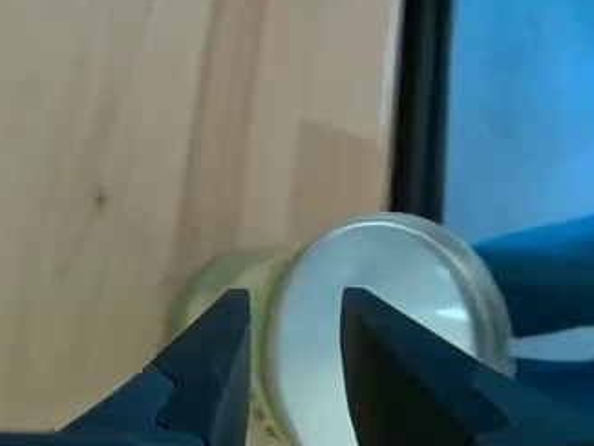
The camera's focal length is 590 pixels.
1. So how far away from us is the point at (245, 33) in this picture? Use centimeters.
I'd say 25.2 cm.
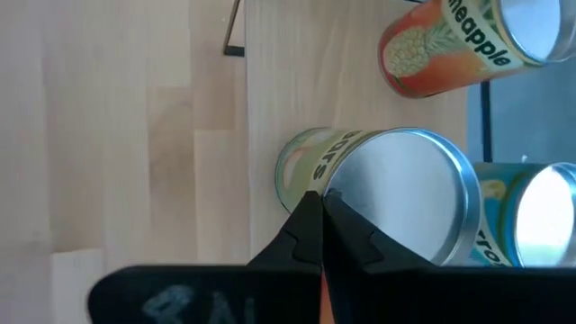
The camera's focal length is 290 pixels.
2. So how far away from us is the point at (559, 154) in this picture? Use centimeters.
I'd say 173.6 cm.
